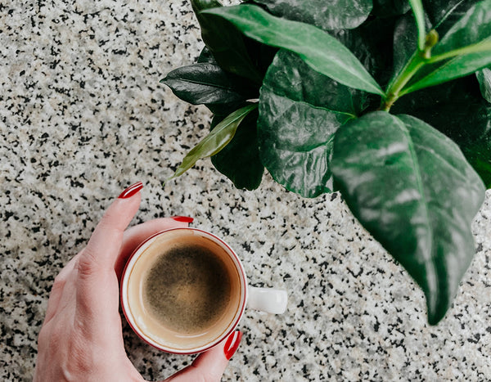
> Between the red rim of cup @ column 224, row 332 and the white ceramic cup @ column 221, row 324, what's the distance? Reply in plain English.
The red rim of cup @ column 224, row 332 and the white ceramic cup @ column 221, row 324 are 2.2 centimetres apart.
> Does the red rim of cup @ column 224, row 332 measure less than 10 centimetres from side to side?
Yes
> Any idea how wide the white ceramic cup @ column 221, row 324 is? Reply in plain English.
Side to side, the width of the white ceramic cup @ column 221, row 324 is about 8.6 centimetres.
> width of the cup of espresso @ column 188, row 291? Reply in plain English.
A gripper closing on the cup of espresso @ column 188, row 291 needs an opening of about 8.9 centimetres.
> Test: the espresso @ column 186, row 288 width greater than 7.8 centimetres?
No
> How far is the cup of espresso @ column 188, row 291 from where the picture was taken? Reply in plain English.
Along the camera's viewing axis, the cup of espresso @ column 188, row 291 is 35.7 centimetres out.
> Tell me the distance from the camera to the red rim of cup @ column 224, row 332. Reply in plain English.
The depth of the red rim of cup @ column 224, row 332 is 32.0 centimetres.
